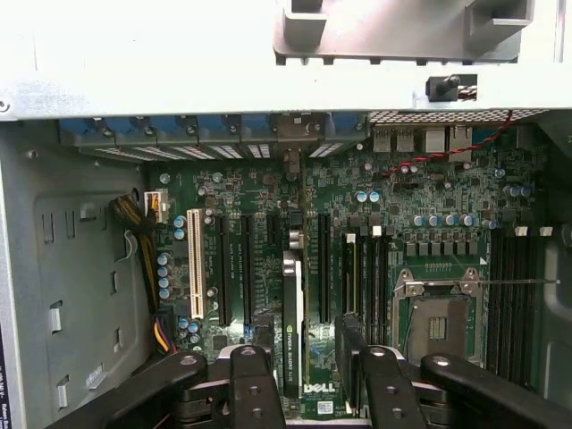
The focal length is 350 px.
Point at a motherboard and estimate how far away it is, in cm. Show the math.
Pixel: (274, 248)
Endpoints: (160, 304), (493, 252)
Apparent span = sqrt((493 - 160)^2 + (304 - 252)^2) = 337 px
Actual span: about 27.9 cm
Distance from the camera = focal length * actual span / apparent span = 350 * 27.9 / 337 = 29.0 cm
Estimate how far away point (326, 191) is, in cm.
28.3
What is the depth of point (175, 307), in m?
0.284
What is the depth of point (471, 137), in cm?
25.4
